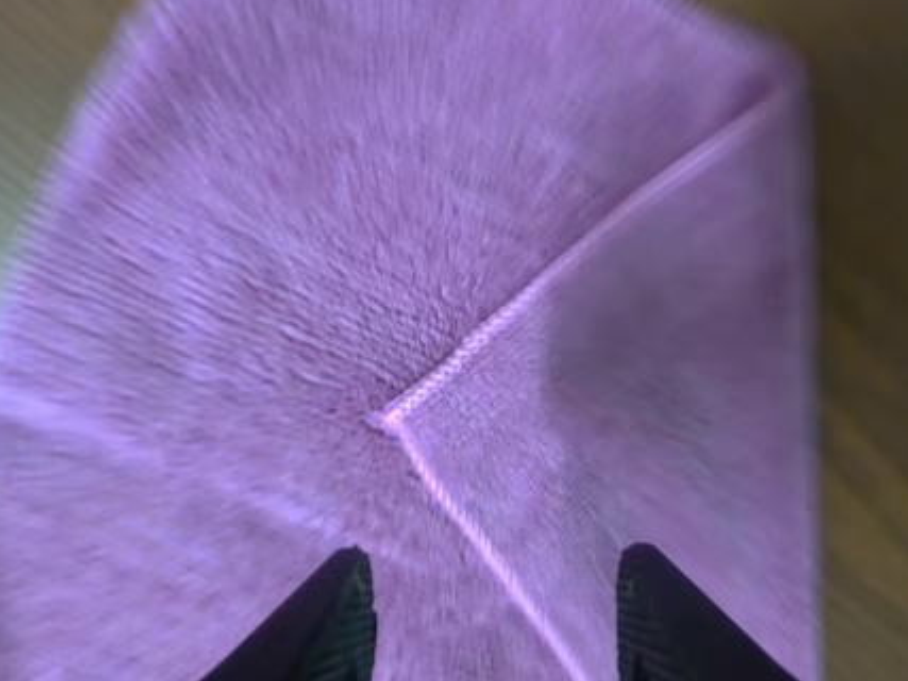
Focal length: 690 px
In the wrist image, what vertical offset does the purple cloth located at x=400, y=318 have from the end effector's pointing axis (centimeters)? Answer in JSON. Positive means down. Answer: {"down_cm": -0.6}
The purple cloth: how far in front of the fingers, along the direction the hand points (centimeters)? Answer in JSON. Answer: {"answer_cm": 8.7}
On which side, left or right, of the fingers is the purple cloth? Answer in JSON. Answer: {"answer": "left"}
